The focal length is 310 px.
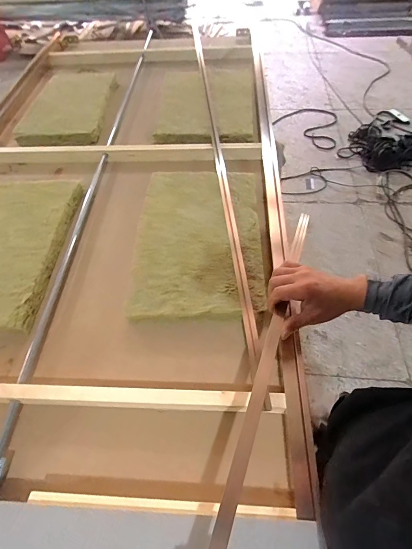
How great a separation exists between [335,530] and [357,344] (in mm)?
1411

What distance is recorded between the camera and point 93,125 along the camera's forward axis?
1092mm

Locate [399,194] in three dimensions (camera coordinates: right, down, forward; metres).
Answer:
(1.473, -0.610, 2.345)

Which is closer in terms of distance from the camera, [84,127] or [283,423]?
[283,423]

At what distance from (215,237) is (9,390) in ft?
1.685

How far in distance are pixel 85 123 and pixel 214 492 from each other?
117.8 centimetres

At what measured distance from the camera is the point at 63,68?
58.25 inches

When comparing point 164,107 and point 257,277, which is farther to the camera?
point 164,107

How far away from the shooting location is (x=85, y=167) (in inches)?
40.35

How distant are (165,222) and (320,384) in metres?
1.189

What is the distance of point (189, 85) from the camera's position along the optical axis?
1196 mm

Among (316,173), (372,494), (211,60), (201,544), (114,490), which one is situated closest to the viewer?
(372,494)

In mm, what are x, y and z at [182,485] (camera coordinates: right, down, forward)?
(-39, 348, 509)

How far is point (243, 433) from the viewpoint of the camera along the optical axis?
546mm

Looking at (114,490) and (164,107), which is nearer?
(114,490)

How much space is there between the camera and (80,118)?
1.148 m

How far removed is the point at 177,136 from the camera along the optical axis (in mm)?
1023

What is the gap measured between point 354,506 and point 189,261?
50.1 cm

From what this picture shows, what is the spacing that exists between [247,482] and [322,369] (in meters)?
1.175

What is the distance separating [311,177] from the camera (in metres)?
2.583

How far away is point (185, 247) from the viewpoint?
720mm

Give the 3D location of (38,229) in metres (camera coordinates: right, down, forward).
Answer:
(-0.433, -0.116, 0.795)

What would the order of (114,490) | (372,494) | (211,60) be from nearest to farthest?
(372,494), (114,490), (211,60)
